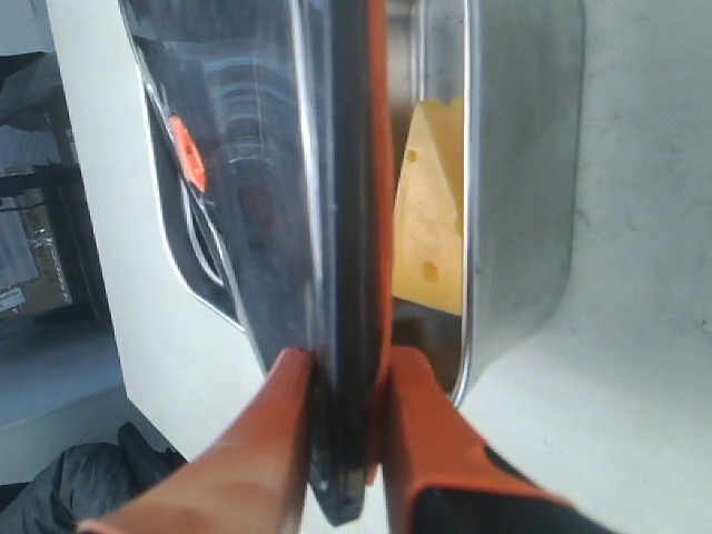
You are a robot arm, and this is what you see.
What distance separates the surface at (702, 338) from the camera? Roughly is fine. 6 inches or so.
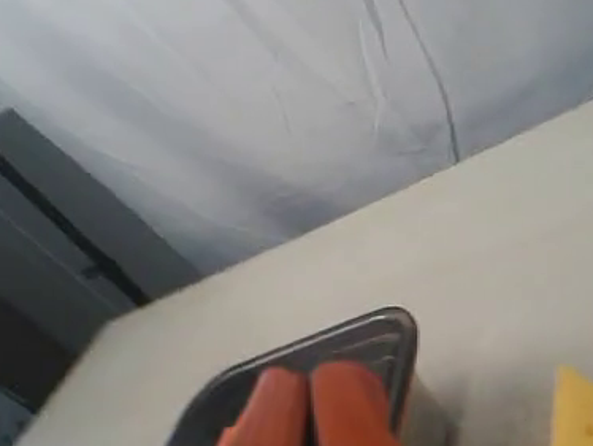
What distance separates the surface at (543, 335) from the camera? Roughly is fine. 20 inches or so.
